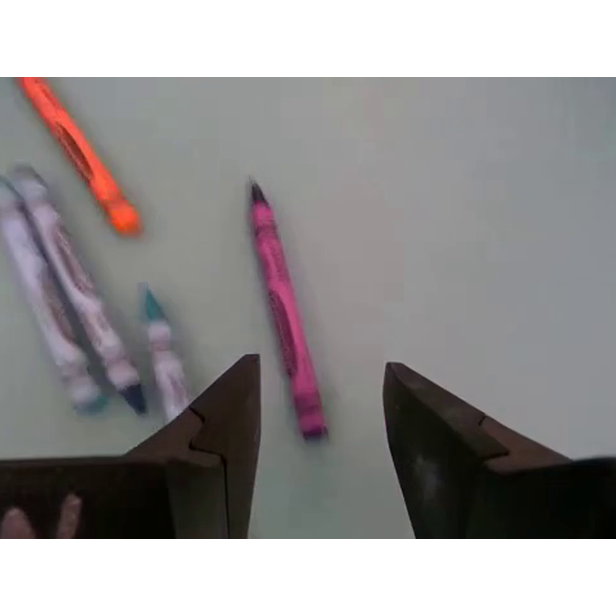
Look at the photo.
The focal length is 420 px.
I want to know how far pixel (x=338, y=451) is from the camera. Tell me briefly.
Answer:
Approximately 13.8 cm.
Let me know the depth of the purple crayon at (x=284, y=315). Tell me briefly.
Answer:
Roughly 14.1 cm from the viewpoint.
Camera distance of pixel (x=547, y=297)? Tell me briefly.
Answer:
It's 16.7 cm away.
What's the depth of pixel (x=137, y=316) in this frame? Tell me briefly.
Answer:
I'd estimate 13.7 cm.
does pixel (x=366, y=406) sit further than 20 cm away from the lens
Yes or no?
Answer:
No.
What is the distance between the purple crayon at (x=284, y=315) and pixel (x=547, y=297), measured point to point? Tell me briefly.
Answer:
Roughly 10.4 cm in a straight line.
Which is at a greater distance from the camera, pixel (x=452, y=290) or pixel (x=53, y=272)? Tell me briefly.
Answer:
The more distant is pixel (x=452, y=290).
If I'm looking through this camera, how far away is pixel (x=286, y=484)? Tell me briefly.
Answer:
13.2 cm.
